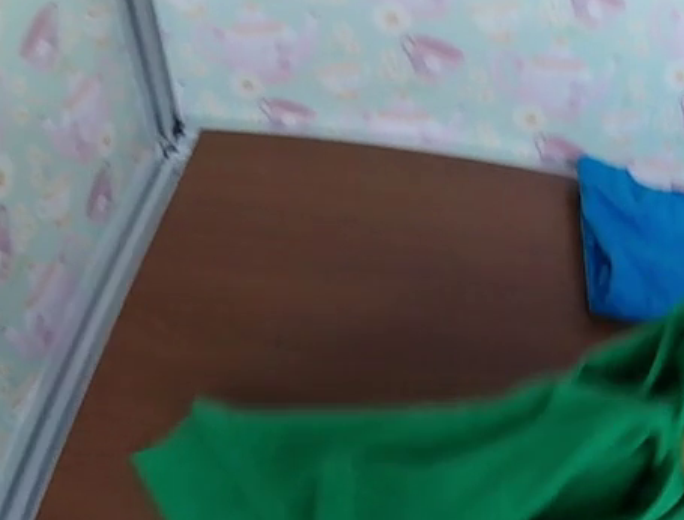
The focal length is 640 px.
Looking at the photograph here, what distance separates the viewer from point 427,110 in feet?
2.246

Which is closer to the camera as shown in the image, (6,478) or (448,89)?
(6,478)

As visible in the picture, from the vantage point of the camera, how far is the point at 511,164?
695 mm

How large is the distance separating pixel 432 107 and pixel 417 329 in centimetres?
27.3

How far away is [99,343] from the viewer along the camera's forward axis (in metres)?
0.523

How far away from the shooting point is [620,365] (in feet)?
0.782

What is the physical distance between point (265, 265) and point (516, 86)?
0.330 meters

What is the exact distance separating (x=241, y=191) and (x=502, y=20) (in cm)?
32.3

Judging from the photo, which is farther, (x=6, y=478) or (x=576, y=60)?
(x=576, y=60)

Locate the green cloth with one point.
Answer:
(414, 508)

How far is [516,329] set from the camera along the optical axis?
53.5 centimetres

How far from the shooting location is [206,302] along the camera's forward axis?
1.805ft

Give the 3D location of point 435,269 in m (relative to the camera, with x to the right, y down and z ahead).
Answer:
(0.085, 0.008, 0.577)

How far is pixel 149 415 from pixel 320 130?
37.7cm

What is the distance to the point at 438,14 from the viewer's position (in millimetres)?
594

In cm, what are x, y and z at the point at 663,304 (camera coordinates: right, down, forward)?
(30.2, 3.3, 52.5)

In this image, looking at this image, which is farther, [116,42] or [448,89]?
[448,89]

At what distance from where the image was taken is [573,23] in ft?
1.870
